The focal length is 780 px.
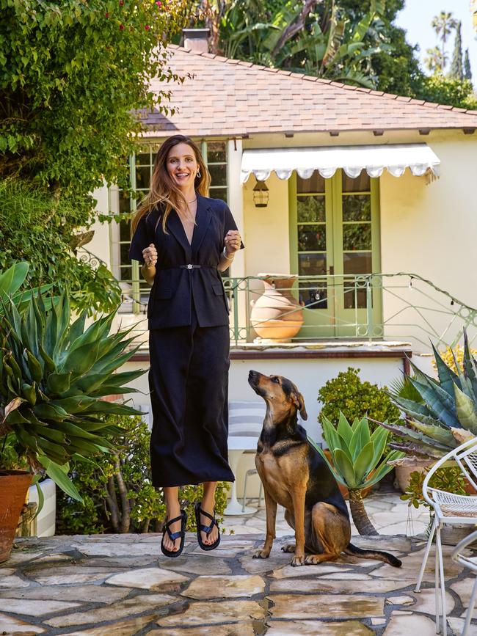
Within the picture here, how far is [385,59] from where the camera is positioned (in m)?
25.8

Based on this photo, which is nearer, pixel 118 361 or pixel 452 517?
pixel 452 517

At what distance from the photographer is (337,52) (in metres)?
23.5

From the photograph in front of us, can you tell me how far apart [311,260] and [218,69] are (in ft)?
13.3

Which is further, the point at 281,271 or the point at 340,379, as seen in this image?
the point at 281,271

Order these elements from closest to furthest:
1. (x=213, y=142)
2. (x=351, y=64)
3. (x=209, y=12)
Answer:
(x=213, y=142), (x=209, y=12), (x=351, y=64)

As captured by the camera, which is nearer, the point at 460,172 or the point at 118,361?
the point at 118,361

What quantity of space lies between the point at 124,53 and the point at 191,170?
3.33m

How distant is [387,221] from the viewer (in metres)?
12.3

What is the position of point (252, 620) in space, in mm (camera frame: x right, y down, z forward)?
(60, 1349, 3479)

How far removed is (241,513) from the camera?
27.9 feet

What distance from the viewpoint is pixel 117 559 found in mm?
4637

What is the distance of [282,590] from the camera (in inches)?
154

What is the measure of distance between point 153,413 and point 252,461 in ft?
17.3

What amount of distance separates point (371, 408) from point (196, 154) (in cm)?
561

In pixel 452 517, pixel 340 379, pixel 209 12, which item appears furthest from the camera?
pixel 209 12

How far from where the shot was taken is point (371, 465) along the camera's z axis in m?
5.00

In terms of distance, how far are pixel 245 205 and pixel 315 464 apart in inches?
334

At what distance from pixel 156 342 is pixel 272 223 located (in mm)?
8233

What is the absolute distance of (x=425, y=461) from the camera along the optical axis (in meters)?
4.52

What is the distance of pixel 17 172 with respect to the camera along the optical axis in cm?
730

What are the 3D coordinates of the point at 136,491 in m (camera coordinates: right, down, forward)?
(-0.88, 1.48, 6.70)

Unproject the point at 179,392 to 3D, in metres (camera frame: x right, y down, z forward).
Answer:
(-0.33, 0.41, 4.38)
